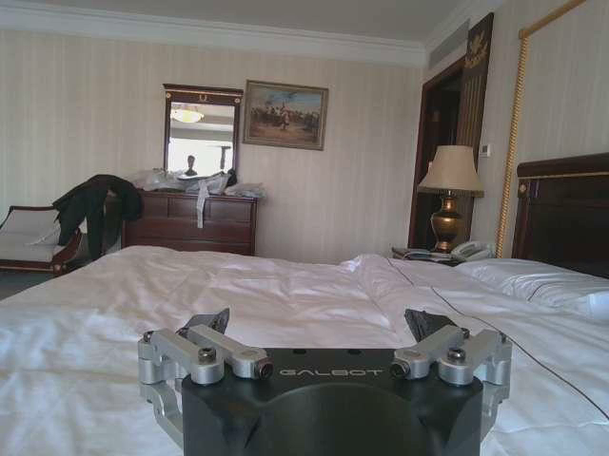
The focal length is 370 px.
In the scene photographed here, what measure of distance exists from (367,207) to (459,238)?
1.266m

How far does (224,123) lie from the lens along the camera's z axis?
11.936 feet

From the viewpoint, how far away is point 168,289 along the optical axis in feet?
3.845

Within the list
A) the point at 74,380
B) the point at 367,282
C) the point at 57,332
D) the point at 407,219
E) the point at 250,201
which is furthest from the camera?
the point at 407,219

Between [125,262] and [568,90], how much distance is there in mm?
2243

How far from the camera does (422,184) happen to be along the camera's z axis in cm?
260.4

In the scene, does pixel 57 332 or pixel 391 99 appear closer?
pixel 57 332

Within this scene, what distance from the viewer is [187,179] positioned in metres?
3.316

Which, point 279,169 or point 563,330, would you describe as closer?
point 563,330

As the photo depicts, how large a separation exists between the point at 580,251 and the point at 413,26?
8.535ft

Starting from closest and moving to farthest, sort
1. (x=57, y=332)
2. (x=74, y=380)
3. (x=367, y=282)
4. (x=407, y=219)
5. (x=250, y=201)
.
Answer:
(x=74, y=380) < (x=57, y=332) < (x=367, y=282) < (x=250, y=201) < (x=407, y=219)

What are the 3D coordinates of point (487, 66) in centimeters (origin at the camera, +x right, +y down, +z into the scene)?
(131.4, -115.4, 259.0)

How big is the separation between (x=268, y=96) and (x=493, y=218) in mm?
2370

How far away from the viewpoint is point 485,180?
2.543 meters

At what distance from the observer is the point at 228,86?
143.76 inches

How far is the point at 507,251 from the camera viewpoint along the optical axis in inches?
88.66

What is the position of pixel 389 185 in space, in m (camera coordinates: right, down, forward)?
(0.925, -0.470, 3.863)

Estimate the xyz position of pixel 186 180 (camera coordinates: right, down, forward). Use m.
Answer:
(-1.011, -0.455, 3.317)

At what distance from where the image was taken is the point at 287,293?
1.272 meters

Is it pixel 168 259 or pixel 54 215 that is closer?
pixel 168 259

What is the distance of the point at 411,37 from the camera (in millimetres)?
3617

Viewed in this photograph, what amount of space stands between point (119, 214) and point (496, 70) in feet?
10.085

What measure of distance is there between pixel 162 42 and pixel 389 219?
2.861 meters
